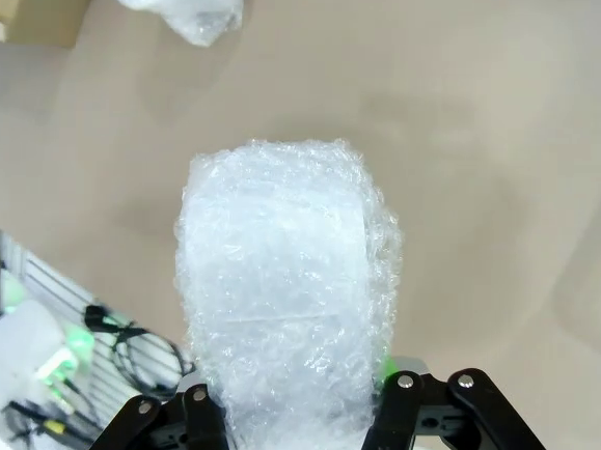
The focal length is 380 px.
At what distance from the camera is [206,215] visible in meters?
0.10

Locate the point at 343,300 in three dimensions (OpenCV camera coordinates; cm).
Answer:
(1.1, 2.0, 9.7)

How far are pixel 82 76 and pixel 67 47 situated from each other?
36mm

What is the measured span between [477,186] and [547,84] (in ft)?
0.34

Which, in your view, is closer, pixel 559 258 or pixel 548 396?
pixel 559 258

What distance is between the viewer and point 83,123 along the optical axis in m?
0.30

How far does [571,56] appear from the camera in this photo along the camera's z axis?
222 mm

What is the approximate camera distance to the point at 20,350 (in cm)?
45.3

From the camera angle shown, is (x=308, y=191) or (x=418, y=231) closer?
(x=308, y=191)

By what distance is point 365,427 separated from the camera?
10.7 cm

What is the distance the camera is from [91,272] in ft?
1.13

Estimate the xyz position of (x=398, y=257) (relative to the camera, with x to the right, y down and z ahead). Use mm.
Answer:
(77, 25, 289)

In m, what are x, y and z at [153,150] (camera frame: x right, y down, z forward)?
(-0.125, -0.064, 0.300)

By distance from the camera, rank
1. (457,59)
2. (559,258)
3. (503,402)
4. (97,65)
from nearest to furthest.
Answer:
(503,402) → (457,59) → (559,258) → (97,65)

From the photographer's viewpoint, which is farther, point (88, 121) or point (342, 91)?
point (88, 121)

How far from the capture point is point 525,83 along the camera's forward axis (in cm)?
23.7

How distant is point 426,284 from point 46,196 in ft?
1.24

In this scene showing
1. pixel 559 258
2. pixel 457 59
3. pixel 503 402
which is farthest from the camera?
pixel 559 258

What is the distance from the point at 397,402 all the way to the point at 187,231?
0.07 metres

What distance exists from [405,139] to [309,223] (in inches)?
7.75

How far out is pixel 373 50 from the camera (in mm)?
252

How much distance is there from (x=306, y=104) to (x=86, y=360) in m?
0.57

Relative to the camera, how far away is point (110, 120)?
299 mm
